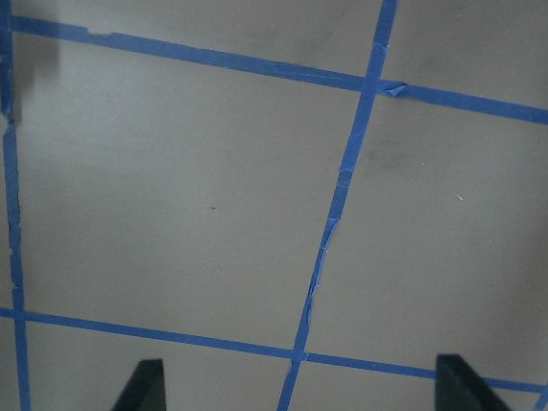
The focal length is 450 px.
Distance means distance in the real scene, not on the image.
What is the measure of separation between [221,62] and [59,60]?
0.107 m

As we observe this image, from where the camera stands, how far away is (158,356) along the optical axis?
39.3cm

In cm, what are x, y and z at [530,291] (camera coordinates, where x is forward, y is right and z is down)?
(36.7, 20.9, 7.0)

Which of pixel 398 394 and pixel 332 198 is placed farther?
pixel 398 394

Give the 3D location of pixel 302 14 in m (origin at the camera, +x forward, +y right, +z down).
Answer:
(0.283, 0.018, -0.121)

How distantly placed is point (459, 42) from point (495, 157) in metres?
0.087

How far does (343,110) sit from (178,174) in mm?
126

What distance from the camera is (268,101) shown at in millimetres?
304

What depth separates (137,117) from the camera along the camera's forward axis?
0.308m

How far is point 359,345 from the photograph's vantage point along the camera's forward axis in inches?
15.30

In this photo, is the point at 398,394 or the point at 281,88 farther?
the point at 398,394

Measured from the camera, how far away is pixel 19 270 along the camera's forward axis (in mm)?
357

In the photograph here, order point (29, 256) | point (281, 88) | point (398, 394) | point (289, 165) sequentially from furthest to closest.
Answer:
point (398, 394)
point (29, 256)
point (289, 165)
point (281, 88)

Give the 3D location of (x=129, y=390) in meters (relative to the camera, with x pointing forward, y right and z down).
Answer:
(0.123, -0.040, 0.051)

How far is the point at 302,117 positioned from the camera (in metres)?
0.309

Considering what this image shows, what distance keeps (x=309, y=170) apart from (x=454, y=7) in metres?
0.139

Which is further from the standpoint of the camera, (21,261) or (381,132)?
(21,261)

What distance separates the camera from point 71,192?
1.083ft

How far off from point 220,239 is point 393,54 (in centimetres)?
18.2

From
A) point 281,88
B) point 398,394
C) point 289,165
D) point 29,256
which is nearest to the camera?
point 281,88

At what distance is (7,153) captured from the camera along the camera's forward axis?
1.041 ft

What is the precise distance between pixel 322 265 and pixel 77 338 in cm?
22.4

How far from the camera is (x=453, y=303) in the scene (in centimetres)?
37.2
